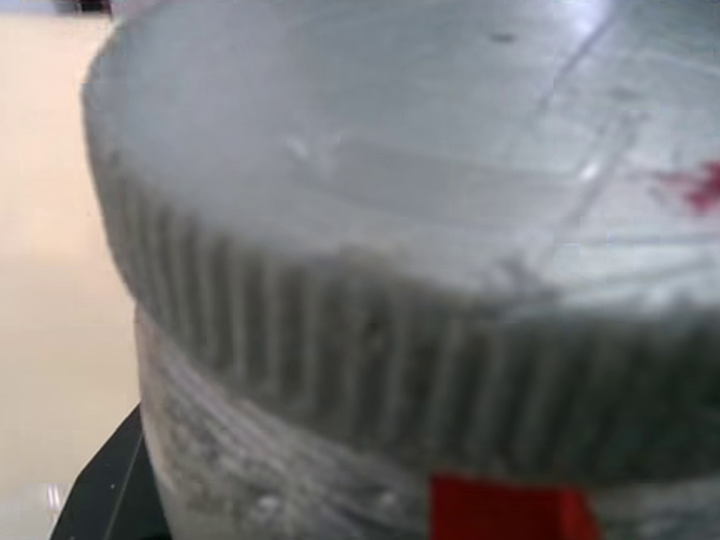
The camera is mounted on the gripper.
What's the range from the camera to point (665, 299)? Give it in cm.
4.7 centimetres
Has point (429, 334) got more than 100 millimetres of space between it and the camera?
no
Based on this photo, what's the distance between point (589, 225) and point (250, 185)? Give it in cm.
2.6 centimetres
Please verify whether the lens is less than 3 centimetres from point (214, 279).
no
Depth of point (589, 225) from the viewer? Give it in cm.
5.1 centimetres
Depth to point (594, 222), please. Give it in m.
0.051 metres
